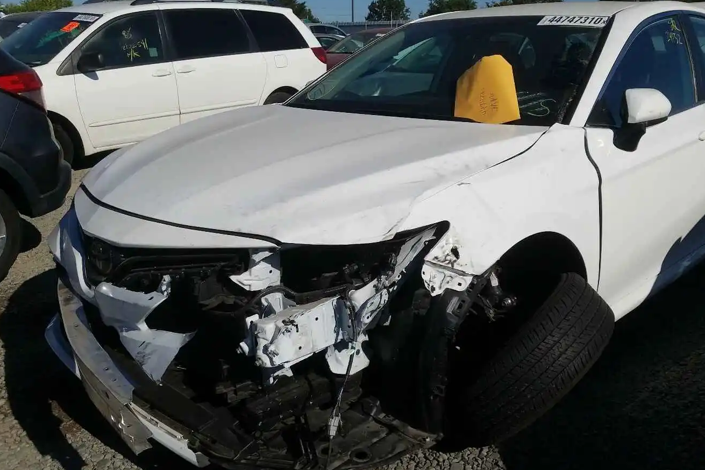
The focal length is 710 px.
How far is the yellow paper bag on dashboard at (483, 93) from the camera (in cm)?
310.2
